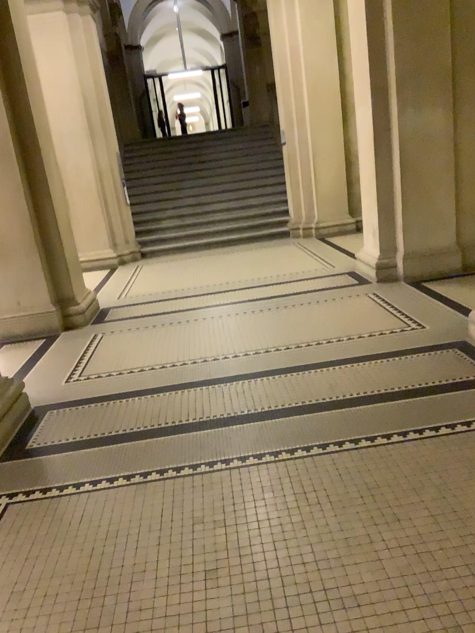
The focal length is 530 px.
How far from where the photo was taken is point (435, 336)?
12.5 ft

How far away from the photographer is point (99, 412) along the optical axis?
3.29 metres

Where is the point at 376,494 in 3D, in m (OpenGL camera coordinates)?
(0.58, -0.76, -2.17)

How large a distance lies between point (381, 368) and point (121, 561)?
6.59 feet

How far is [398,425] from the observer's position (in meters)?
2.67

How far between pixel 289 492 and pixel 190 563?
54 centimetres

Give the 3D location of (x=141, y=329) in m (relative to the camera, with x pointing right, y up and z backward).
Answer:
(-0.89, -0.18, -4.91)

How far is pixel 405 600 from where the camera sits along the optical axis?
1.63 meters

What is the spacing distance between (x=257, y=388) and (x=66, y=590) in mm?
1718

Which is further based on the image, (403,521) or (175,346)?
(175,346)

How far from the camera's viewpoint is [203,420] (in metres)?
3.01

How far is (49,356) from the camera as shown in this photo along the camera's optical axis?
4.42 m

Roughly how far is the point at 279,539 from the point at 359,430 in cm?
86

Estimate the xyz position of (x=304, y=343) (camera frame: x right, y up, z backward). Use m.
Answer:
(0.52, -0.26, -4.01)

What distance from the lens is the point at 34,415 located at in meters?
3.36

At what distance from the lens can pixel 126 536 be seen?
212 cm

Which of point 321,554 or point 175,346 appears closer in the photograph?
point 321,554

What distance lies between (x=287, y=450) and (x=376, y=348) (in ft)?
4.53

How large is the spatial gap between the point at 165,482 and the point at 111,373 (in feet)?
5.19

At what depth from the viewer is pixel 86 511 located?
2314mm
